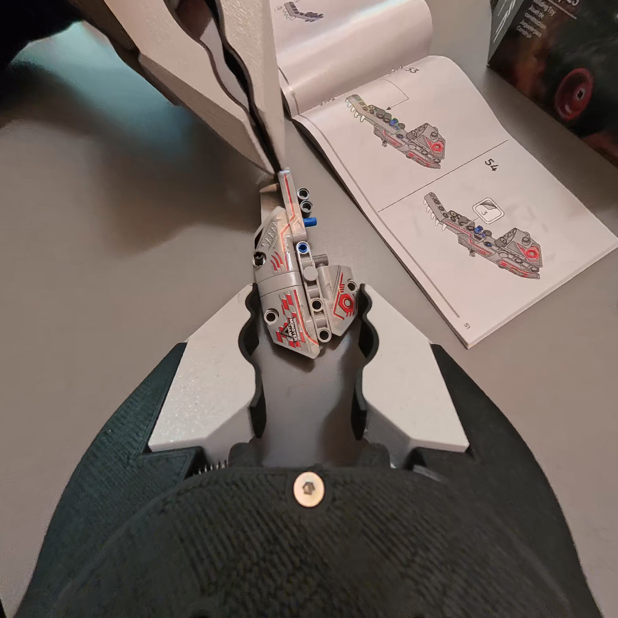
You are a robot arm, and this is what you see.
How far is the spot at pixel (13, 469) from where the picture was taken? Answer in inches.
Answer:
Approximately 5.1 in.
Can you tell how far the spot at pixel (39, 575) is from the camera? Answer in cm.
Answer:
Approximately 4.3 cm.
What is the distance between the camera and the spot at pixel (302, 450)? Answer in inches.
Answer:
Approximately 5.2 in.
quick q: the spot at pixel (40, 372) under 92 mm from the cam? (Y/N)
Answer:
N.
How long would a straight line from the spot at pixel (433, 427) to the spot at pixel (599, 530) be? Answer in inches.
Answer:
Approximately 5.7 in.
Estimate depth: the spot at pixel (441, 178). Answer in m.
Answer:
Approximately 0.177 m.
